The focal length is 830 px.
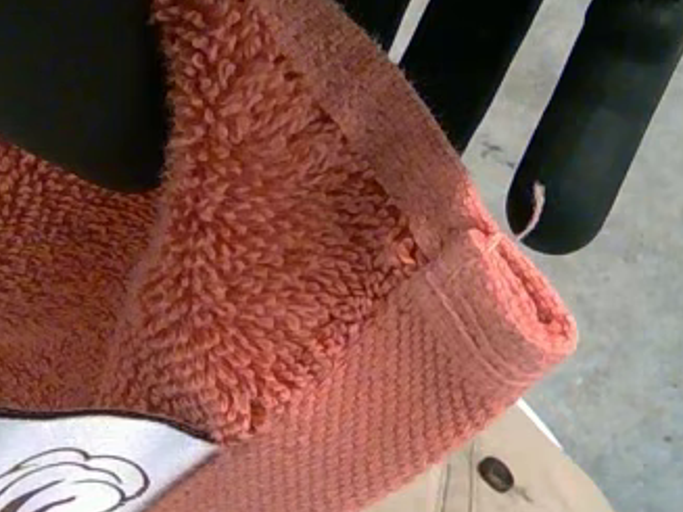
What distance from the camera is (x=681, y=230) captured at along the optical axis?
57.8 centimetres

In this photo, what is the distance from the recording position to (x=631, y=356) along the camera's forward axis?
0.612 m

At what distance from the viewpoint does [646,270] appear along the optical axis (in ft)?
1.942

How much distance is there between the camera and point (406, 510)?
288 mm

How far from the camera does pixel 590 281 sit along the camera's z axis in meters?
0.603
